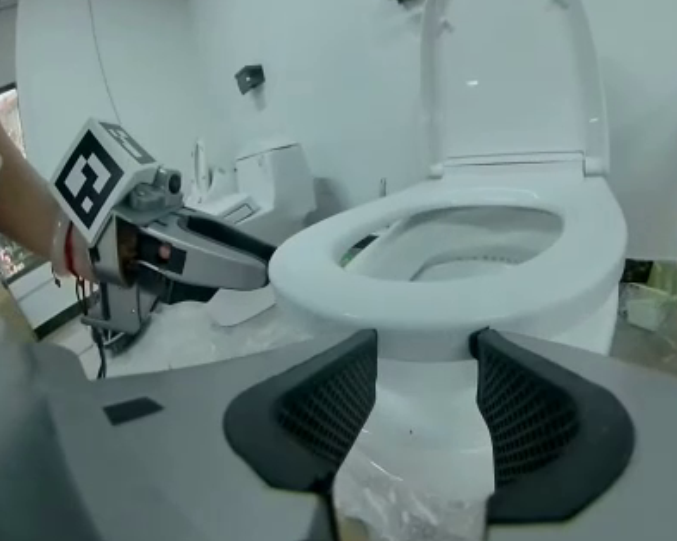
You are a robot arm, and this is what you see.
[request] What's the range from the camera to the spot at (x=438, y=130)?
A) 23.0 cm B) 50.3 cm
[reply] B
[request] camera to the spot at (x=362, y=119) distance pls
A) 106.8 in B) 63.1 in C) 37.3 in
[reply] C
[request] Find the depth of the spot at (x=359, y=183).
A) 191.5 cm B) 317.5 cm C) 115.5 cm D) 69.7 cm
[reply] C
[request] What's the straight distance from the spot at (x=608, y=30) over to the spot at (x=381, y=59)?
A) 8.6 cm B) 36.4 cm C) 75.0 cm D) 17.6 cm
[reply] C
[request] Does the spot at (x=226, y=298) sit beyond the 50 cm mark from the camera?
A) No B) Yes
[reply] B
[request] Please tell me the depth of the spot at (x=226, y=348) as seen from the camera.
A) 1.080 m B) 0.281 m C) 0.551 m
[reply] A
